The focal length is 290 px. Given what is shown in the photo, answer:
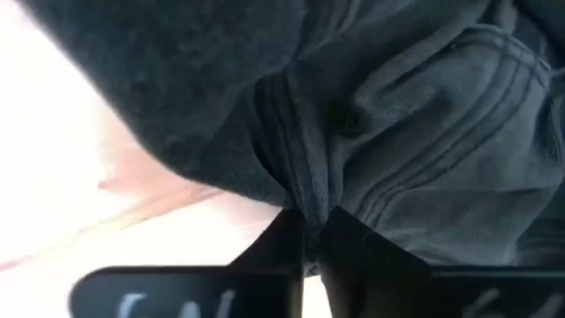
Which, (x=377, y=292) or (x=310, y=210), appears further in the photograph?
(x=310, y=210)

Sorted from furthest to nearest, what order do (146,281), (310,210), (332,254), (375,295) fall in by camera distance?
(310,210), (332,254), (375,295), (146,281)

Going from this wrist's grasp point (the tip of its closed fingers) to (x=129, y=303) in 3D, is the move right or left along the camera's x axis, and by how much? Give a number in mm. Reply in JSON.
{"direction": "left", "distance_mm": 29}

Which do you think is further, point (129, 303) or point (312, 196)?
point (312, 196)

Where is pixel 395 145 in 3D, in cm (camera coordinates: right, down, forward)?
(4.8, -0.7, 12.2)

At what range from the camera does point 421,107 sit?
123 millimetres

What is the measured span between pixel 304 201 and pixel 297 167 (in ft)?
0.043

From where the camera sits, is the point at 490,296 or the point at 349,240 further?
the point at 349,240

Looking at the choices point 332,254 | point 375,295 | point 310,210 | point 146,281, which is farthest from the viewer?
point 310,210

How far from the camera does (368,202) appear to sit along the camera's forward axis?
0.401 ft

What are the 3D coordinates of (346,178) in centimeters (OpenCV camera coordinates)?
(2.6, 0.7, 12.0)

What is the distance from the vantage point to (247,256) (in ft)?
0.208

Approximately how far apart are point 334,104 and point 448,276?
0.292 ft

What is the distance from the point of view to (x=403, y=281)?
0.047m

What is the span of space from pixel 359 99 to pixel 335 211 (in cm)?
5.1

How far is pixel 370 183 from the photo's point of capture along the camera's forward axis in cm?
12.1

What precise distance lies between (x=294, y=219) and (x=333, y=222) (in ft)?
0.038

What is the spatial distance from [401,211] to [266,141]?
68 millimetres

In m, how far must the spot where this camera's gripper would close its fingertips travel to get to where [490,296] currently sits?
0.076

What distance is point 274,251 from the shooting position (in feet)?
0.213

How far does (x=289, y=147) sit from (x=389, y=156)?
0.045 meters

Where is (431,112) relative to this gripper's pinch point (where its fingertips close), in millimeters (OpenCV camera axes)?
(53, -40, 14)

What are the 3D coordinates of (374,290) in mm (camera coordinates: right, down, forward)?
(17, 25, 55)

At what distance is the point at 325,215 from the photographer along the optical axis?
0.302ft

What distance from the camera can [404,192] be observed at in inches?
4.95

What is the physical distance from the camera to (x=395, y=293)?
4.7 centimetres
